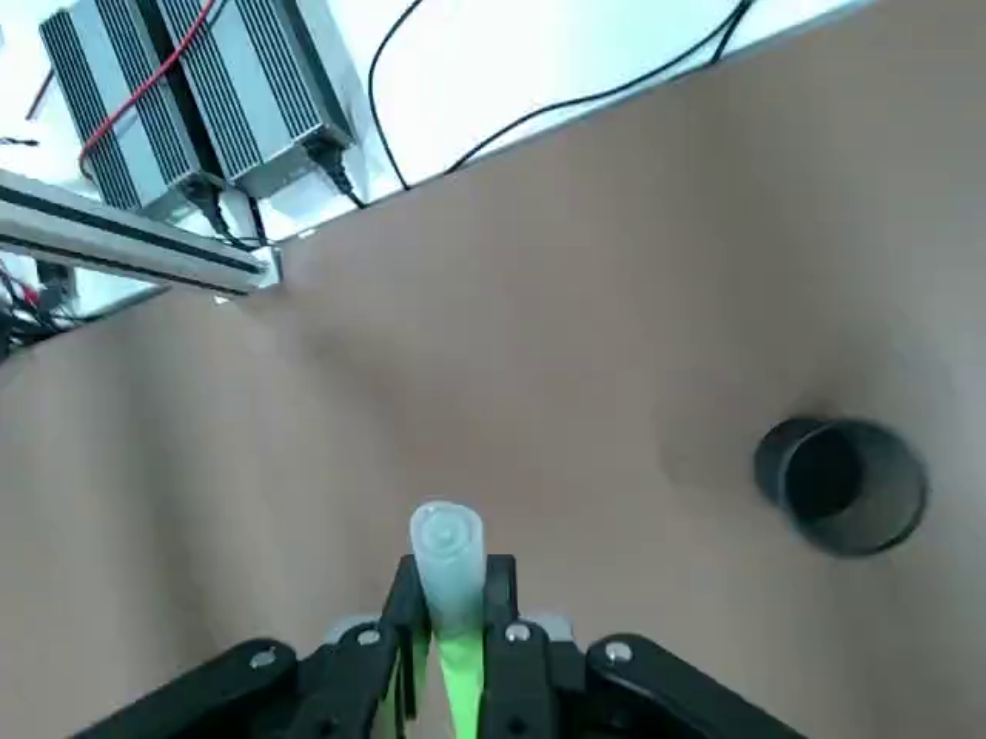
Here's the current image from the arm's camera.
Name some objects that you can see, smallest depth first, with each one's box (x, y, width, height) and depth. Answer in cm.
1. black cup: [755, 417, 172, 139]; 46.6 cm
2. metal power supply: [153, 0, 198, 197]; 55.6 cm
3. metal power supply: [40, 0, 182, 220]; 61.1 cm

